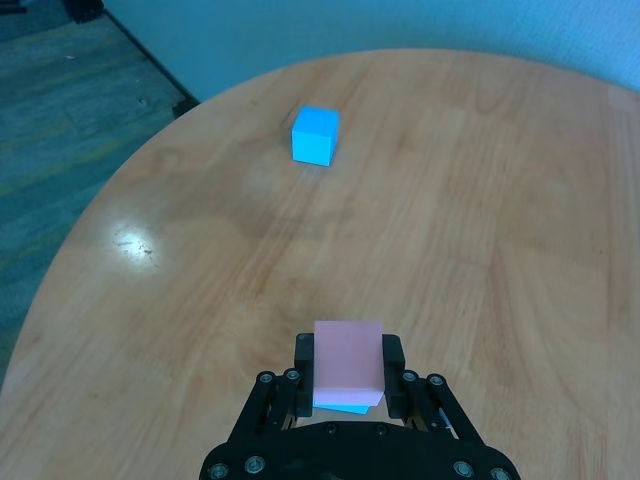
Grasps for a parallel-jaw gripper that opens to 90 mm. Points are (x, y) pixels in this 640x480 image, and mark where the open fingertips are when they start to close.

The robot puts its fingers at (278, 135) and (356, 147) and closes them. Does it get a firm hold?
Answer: Yes

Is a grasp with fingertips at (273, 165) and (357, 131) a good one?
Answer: Yes

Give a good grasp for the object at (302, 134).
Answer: [[284, 139], [348, 150]]

